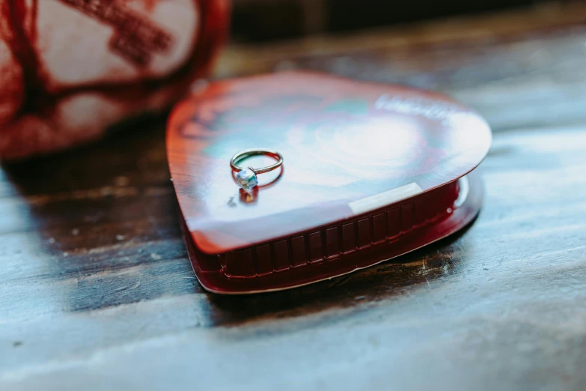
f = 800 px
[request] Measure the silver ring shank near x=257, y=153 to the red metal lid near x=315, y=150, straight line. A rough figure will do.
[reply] 1 in
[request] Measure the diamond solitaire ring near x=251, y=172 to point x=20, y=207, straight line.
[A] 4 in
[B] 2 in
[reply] A
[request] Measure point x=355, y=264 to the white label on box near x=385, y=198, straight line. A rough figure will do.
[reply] 1 in
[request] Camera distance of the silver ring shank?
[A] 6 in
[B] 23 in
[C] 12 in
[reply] C
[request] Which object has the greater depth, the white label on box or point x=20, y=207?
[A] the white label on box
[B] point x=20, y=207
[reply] B
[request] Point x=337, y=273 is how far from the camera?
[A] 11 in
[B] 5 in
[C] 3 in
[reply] A
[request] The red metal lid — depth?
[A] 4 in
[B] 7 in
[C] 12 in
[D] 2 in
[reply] C
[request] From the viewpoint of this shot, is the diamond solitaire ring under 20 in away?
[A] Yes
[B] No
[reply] A
